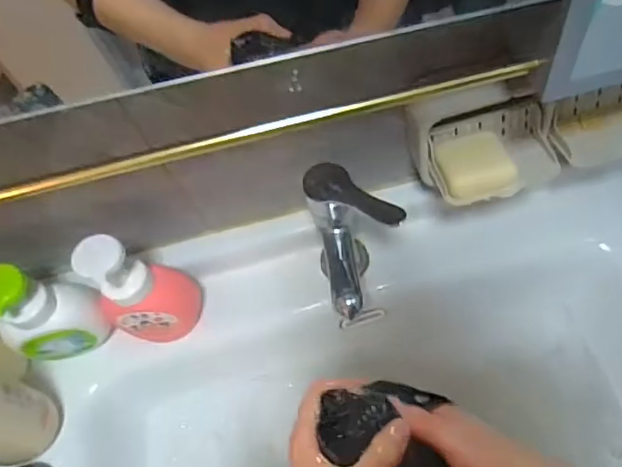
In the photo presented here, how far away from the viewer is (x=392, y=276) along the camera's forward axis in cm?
65.9

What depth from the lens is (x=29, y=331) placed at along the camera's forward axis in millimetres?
568

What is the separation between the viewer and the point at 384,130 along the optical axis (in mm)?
602

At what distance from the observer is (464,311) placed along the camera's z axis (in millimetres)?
658

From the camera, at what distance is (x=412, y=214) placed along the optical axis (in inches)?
25.70

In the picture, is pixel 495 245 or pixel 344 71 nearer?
pixel 344 71

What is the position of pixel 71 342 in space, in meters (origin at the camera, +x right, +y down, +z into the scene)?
(-0.244, 0.116, 0.609)

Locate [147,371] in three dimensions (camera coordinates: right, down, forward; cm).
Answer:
(-17.9, 15.8, 63.9)

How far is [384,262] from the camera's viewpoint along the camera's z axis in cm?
65.8

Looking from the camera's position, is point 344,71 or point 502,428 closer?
point 344,71

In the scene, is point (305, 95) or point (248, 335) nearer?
point (305, 95)

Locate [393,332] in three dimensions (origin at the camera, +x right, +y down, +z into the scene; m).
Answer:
(0.104, 0.123, 0.653)

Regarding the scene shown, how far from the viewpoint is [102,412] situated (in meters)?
0.616

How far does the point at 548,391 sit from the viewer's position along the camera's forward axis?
62.0cm

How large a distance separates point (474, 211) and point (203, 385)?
387 millimetres

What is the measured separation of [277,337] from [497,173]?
12.98 inches

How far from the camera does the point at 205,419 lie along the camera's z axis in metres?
0.640

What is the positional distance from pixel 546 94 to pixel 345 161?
282 millimetres

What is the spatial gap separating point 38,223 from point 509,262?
1.706 feet

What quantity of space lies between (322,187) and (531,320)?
341 mm

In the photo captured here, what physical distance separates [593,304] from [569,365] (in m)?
0.082
